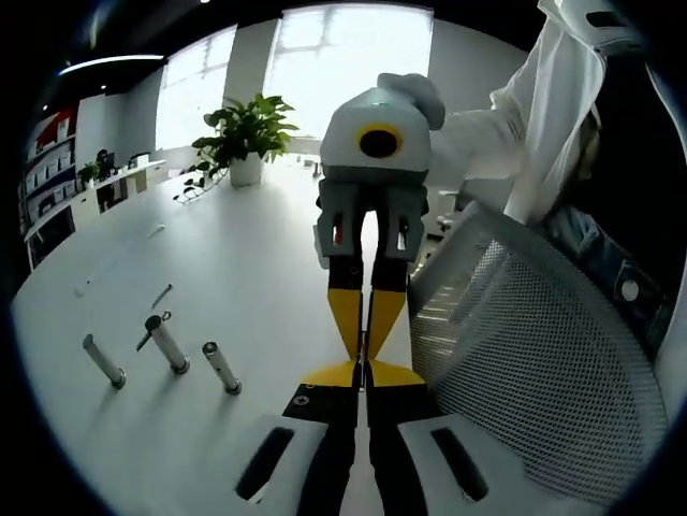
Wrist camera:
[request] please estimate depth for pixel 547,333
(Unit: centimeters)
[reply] About 14.1 cm
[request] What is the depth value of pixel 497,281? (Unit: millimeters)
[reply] About 230 mm
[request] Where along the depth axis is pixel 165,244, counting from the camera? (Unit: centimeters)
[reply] About 34.4 cm
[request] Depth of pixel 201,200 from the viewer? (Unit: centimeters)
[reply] About 58.2 cm
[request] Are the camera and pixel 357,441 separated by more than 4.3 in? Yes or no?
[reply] Yes
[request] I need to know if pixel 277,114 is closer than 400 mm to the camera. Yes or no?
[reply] No
